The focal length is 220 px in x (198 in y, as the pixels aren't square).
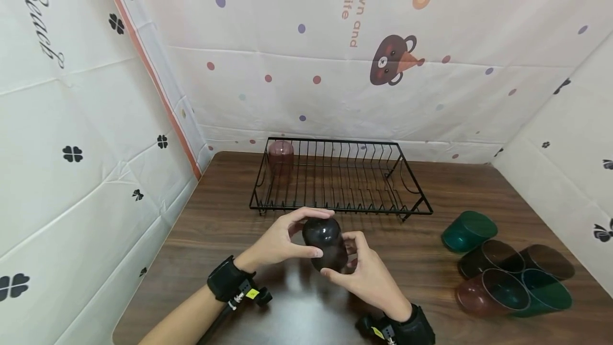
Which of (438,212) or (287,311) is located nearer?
(287,311)

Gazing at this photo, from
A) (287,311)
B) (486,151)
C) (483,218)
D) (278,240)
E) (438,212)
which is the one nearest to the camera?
(278,240)

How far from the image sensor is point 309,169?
2.265 feet

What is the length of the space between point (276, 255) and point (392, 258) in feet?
0.99

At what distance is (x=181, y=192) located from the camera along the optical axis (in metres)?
0.68

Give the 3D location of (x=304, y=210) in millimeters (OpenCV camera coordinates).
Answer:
(-2, 79, 396)

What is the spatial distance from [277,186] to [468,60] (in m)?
0.58

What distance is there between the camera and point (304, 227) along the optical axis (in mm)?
400

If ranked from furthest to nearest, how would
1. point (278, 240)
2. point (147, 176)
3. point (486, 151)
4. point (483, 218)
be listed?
1. point (486, 151)
2. point (147, 176)
3. point (483, 218)
4. point (278, 240)

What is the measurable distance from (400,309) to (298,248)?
186mm

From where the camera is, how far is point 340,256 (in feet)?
1.38

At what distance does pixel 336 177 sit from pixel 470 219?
0.34m

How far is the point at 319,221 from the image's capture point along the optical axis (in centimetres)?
39.3

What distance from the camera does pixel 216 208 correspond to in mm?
605

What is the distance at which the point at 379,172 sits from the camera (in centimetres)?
68.0

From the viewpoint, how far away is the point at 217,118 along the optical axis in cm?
67.0

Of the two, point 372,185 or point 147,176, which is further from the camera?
point 372,185

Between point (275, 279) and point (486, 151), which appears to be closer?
point (275, 279)

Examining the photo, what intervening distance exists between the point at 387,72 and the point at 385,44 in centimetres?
7.0

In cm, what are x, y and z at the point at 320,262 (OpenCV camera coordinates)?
(2.7, 19.2, 41.6)

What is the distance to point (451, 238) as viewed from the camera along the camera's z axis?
1.772 ft

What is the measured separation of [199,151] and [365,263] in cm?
63.4

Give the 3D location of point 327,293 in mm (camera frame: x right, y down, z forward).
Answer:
(46, 281, 459)
